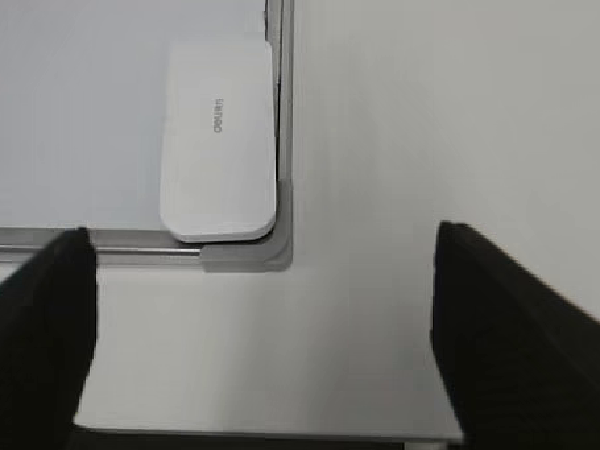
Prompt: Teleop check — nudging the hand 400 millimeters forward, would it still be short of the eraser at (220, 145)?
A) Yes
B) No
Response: B

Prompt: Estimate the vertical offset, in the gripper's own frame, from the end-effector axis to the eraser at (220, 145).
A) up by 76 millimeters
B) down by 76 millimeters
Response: B

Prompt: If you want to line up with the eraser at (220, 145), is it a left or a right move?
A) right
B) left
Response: B

